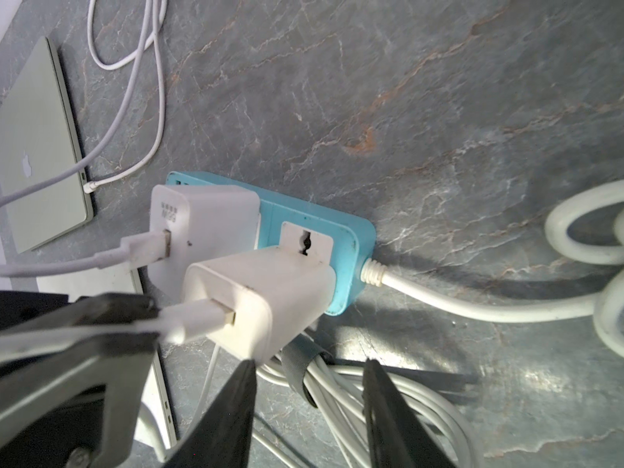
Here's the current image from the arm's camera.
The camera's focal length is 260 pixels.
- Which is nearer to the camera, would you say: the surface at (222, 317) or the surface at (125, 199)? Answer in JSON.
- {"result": "surface at (222, 317)"}
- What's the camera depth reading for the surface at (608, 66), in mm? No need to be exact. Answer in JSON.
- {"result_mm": 105}
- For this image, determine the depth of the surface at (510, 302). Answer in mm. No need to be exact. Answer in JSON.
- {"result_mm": 132}
